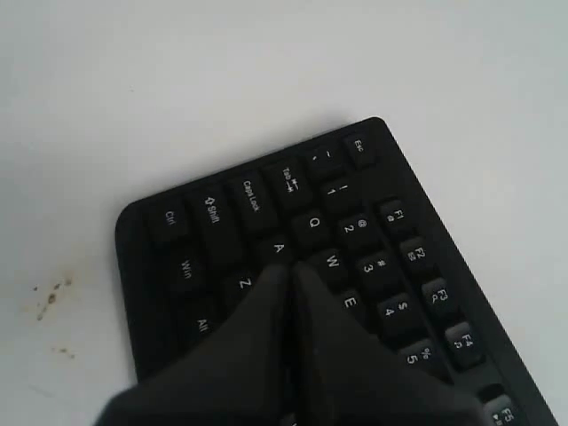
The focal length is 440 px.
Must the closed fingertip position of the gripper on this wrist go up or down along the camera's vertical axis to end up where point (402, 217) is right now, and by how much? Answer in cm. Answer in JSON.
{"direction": "up", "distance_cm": 2.4}

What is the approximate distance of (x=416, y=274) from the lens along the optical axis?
18.6 cm

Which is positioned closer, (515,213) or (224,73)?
(515,213)

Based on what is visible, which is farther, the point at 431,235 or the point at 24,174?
the point at 24,174

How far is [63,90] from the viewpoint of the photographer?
24.3cm

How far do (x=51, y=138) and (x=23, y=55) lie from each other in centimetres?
6.0

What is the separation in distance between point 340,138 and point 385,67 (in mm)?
65

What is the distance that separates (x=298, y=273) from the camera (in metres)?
0.107

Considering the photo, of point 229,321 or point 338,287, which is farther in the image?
point 338,287

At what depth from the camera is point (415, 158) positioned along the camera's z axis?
0.748 feet

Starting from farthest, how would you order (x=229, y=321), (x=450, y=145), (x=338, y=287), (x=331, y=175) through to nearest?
1. (x=450, y=145)
2. (x=331, y=175)
3. (x=338, y=287)
4. (x=229, y=321)

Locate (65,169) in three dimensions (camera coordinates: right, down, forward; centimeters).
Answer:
(-11.1, -1.4, 22.5)

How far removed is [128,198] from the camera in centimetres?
21.9

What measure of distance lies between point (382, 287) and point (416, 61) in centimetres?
13.8

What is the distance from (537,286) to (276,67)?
6.80 inches

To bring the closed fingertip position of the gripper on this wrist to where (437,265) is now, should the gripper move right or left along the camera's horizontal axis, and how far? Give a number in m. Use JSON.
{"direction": "right", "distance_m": 0.064}

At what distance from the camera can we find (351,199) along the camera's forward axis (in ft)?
0.657

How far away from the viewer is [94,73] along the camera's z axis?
0.813ft

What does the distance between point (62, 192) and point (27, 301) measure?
5.4 centimetres

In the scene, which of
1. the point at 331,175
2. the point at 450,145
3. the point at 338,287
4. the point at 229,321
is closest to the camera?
the point at 229,321

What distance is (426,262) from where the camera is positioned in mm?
188

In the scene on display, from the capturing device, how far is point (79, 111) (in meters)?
0.238

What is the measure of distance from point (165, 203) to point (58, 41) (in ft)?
0.434

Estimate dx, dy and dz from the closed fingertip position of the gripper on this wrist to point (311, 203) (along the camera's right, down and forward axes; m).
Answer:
(0.011, -0.030, 0.079)

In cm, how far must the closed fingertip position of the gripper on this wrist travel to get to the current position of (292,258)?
6.9

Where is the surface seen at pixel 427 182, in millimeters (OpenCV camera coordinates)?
(73, -7, 223)

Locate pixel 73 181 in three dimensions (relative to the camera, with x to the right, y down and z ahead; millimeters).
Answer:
(-106, -7, 222)
